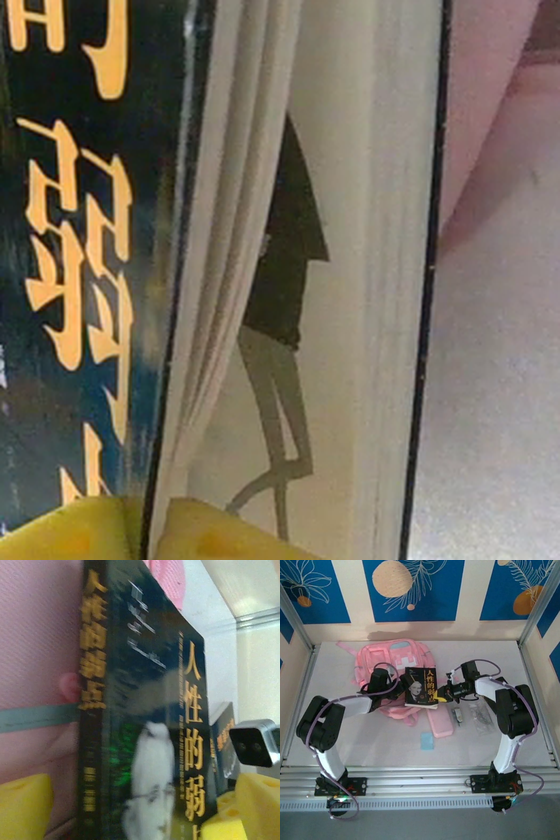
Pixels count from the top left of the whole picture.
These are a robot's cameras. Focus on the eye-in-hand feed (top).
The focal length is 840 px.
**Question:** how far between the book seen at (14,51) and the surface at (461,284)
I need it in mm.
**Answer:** 85 millimetres

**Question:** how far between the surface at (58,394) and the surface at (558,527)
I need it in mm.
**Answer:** 86 millimetres

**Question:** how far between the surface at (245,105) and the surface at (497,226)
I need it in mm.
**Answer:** 71 millimetres

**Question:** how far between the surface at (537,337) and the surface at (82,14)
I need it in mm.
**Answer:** 90 millimetres

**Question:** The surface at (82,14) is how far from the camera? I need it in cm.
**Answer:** 9 centimetres

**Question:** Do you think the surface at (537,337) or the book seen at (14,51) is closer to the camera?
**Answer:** the book seen at (14,51)

